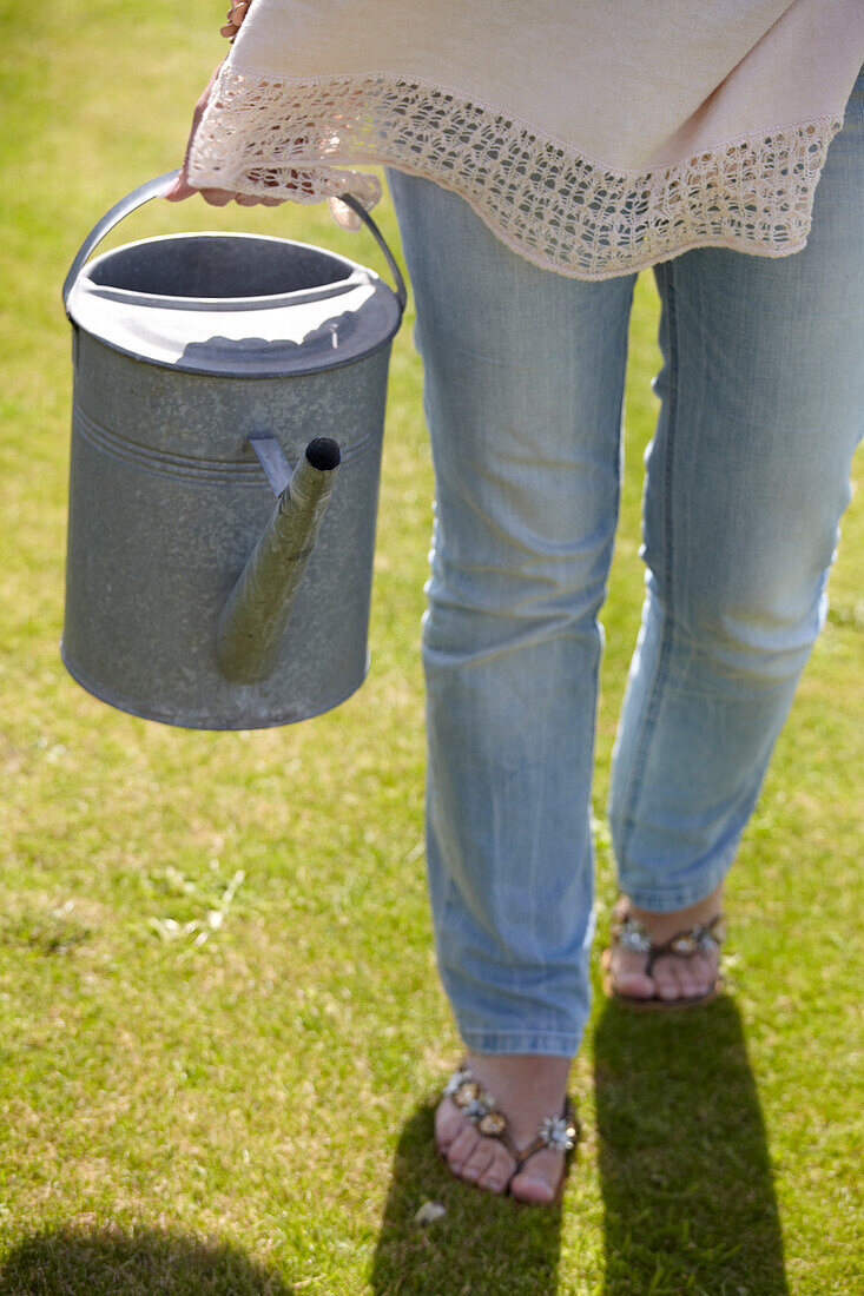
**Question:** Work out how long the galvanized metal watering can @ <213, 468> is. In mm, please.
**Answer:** Estimated 360 mm.

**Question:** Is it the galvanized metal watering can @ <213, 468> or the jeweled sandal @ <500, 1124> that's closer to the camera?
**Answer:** The closer one is the galvanized metal watering can.

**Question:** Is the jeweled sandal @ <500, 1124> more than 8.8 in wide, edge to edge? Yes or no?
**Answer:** no

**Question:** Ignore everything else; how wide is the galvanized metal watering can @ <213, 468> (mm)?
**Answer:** That'd be about 197 mm.

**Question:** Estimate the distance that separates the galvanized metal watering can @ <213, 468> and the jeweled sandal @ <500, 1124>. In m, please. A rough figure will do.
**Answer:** 0.56 m or so.

